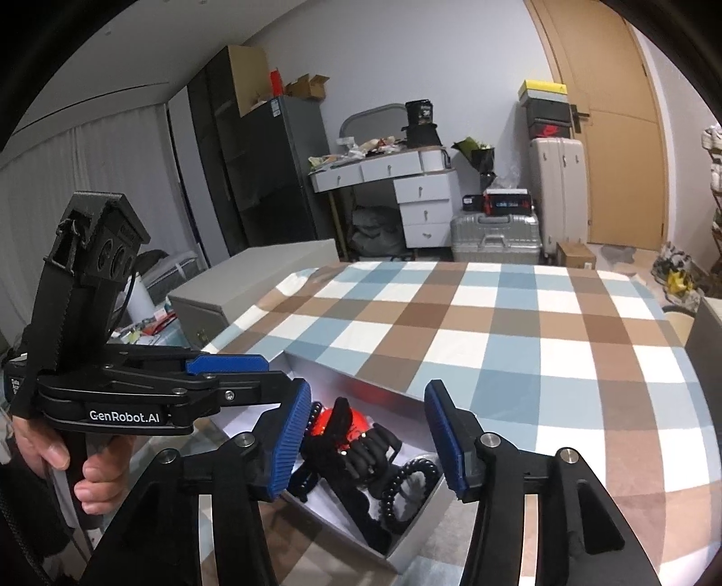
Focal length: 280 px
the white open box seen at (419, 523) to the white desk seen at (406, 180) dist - 171 cm.
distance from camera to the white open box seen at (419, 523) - 10 cm.
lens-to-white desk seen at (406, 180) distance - 154 cm.
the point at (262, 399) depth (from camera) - 14 cm.
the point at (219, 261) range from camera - 284 cm.
